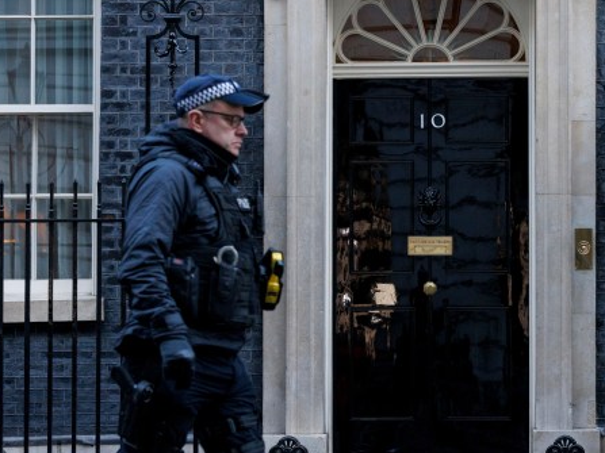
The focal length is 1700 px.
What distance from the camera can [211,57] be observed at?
11.0 m

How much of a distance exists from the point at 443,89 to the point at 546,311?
1.60 m

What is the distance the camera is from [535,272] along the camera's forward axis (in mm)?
10703

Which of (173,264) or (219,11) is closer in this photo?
(173,264)

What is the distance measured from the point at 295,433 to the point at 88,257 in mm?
1854

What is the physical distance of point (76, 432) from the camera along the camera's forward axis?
1029 cm

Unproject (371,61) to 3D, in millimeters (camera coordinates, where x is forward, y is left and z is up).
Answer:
(11104, -450, 1076)

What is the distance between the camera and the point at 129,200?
6076mm

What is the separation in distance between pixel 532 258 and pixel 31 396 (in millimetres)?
3343

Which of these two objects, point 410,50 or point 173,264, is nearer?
point 173,264

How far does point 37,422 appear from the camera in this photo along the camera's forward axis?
11.0 metres

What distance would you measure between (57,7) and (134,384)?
6.01 meters

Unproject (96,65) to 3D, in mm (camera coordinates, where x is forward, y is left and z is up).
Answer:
(11307, 1343, 1055)

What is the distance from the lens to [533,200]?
10.7 metres

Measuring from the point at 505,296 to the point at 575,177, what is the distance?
934mm

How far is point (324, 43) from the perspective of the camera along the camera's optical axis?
10934mm

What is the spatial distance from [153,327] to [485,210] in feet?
18.1

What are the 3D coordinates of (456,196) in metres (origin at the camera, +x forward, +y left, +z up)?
(10.93, -0.99, 0.19)

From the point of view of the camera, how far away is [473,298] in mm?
10941

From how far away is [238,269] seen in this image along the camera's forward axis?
19.6 ft

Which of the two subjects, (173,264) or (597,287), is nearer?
(173,264)
